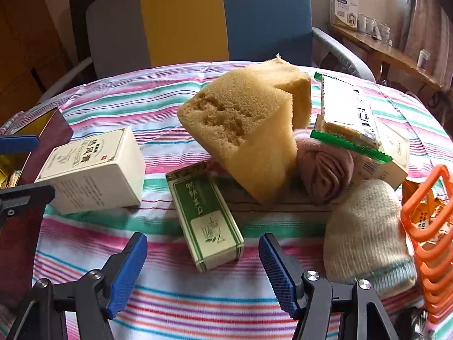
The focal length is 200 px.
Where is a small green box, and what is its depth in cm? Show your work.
Location: (206, 214)
Edge pixels: (180, 224), (228, 207)
Apparent size = sqrt((228 - 180)**2 + (224 - 207)**2) = 51 px
Physical size ~ 3.1 cm
Distance from the camera = focal length * physical size / apparent size = 200 * 3.1 / 51 = 12.2 cm
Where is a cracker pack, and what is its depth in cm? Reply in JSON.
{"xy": [346, 114], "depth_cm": 10.3}
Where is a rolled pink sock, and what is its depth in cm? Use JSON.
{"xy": [324, 169], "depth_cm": 11.8}
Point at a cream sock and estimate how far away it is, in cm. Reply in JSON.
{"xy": [365, 233], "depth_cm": 7.9}
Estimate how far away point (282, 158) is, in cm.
12.0
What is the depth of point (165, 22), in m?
0.642
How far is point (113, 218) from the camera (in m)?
0.160
